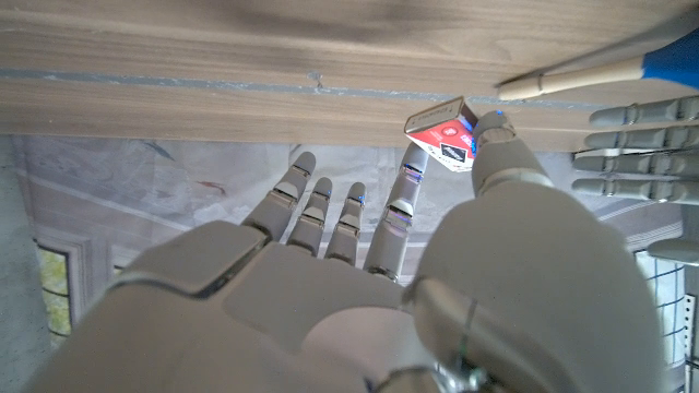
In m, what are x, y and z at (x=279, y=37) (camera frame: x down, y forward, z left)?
(-0.118, 0.185, 0.057)

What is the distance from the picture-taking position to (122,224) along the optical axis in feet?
1.55

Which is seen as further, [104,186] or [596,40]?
[104,186]

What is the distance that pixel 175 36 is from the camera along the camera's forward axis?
0.601 feet

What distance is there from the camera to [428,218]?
55.9cm

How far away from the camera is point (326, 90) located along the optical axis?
27.1 centimetres

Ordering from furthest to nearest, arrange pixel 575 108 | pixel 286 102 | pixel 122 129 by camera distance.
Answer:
1. pixel 122 129
2. pixel 575 108
3. pixel 286 102

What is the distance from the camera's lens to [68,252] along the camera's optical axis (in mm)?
466

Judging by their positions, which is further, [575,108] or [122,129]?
[122,129]

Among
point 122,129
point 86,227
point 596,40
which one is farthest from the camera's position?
point 86,227

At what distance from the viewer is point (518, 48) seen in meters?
0.20

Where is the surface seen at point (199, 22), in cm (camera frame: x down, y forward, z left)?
(-11.8, 16.9, 10.7)

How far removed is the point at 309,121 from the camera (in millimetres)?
377

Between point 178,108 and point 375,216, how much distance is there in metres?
0.38

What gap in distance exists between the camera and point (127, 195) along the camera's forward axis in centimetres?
47.1

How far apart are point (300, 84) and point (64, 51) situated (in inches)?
7.53

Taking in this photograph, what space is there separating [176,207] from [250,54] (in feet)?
1.32

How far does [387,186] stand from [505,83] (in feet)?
1.03

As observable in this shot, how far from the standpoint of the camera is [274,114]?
0.34 metres

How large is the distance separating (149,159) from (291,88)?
0.39m

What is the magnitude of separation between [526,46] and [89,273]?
75.1 centimetres

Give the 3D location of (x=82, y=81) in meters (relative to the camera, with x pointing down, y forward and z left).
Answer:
(-0.117, 0.249, 0.278)
